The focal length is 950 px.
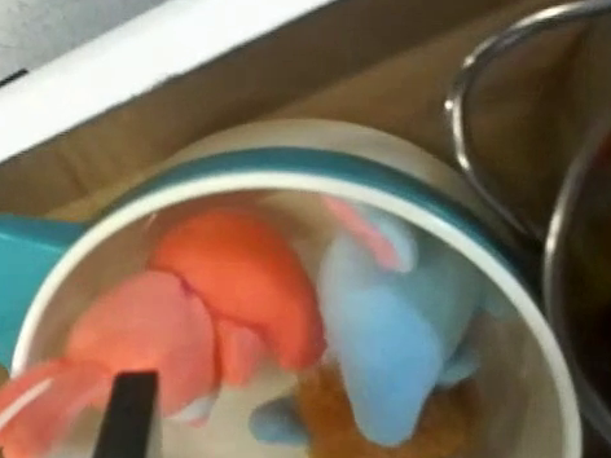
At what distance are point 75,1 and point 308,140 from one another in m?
0.574

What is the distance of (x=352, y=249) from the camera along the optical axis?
0.201 metres

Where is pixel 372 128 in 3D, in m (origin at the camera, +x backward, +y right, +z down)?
(-0.236, 0.016, -0.024)

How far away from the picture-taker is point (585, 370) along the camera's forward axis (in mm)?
189

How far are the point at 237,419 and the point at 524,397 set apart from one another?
0.261 feet

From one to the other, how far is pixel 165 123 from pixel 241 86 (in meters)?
0.023

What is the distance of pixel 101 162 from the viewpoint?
25.6 centimetres

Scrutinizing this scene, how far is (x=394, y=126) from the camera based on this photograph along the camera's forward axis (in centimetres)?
24.1

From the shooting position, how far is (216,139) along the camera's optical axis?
0.787 ft

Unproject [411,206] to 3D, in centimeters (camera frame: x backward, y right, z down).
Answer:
(-18.2, 2.0, -0.4)

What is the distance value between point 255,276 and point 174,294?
0.018m

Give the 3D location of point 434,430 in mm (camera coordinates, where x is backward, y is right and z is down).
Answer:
(-224, 30, 48)

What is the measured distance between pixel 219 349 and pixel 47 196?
0.268 feet

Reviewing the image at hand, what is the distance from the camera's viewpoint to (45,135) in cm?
17.8

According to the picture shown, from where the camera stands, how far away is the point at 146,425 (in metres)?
0.131

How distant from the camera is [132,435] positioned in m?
0.128

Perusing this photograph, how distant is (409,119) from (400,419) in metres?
0.079

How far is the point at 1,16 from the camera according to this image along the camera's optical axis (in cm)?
75.0
